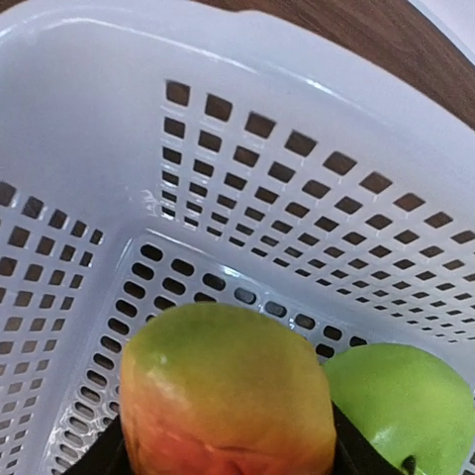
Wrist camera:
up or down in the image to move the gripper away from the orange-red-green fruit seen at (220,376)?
down
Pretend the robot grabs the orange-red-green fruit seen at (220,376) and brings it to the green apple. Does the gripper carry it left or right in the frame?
right
